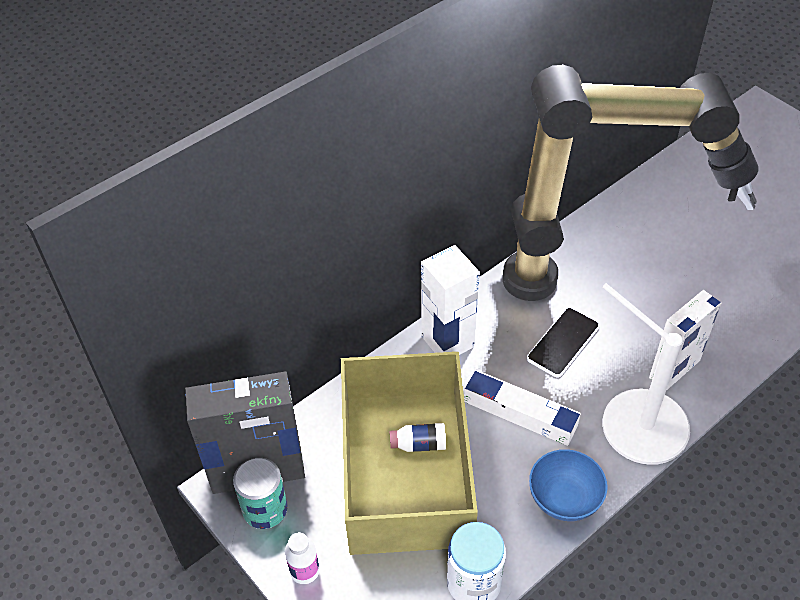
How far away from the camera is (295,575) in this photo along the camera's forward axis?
1.53 metres

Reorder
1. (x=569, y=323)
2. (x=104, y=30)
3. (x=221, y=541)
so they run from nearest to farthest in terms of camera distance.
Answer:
(x=221, y=541) < (x=569, y=323) < (x=104, y=30)

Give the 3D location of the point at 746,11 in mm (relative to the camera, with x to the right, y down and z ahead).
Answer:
(1213, -1010, 3477)

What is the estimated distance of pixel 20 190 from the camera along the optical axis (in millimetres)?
2986

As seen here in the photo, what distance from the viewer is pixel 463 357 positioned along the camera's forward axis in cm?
182.2

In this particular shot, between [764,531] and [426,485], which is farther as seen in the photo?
[764,531]

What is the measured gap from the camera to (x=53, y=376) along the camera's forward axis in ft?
8.38

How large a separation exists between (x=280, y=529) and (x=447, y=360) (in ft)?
1.29

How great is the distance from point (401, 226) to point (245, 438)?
1.986 ft

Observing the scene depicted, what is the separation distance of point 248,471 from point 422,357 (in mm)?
347

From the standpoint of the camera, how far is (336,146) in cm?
168.0

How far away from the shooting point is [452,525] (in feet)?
5.00

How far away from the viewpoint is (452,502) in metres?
1.64

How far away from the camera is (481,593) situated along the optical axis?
1.48 meters

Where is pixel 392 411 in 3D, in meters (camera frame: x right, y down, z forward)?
(-0.013, 0.196, 1.748)

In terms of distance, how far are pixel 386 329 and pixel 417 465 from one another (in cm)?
54.1

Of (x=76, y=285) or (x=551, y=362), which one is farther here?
(x=551, y=362)

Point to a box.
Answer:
(449, 301)
